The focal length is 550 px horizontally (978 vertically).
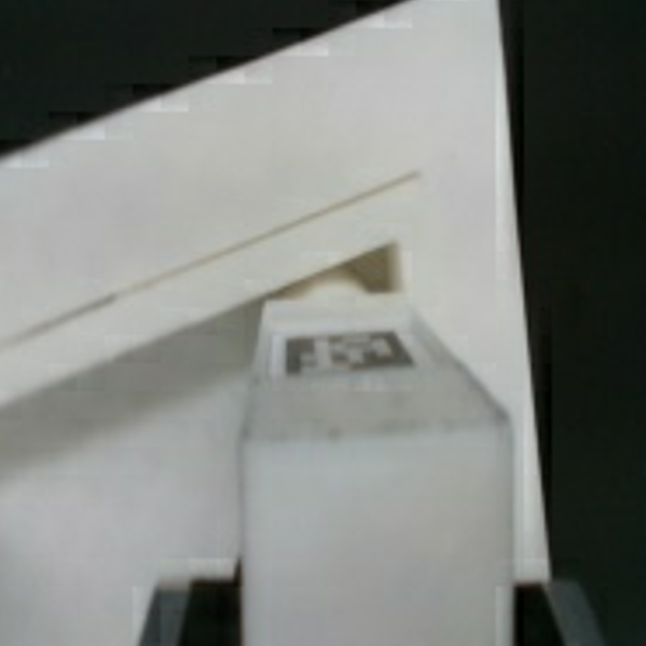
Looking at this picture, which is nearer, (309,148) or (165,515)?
(309,148)

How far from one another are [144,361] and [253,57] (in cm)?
5.5

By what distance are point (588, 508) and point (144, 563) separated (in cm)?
13.1

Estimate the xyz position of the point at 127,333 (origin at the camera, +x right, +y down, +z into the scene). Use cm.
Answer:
(-4.3, 0.1, 12.3)

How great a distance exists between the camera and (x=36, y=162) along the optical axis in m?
0.118

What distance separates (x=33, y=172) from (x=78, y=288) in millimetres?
16

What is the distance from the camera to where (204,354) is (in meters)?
0.153

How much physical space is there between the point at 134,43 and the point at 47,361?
0.051 metres

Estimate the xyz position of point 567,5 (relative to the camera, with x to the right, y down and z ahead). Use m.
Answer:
(0.066, -0.048, 0.149)

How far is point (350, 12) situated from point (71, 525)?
0.110 m

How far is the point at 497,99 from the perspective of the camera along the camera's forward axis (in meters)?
0.121

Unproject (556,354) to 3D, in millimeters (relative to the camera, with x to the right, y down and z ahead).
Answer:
(68, 5, 159)

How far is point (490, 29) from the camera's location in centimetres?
11.9

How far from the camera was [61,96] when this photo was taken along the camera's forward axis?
5.63 inches

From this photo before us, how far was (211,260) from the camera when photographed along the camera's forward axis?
12.2 centimetres

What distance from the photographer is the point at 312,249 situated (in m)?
0.124

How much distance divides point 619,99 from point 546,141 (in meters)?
0.022

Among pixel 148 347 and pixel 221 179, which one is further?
pixel 148 347

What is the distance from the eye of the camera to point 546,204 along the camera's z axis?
0.154m

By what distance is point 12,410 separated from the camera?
0.151 m

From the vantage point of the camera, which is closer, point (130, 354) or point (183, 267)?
point (183, 267)
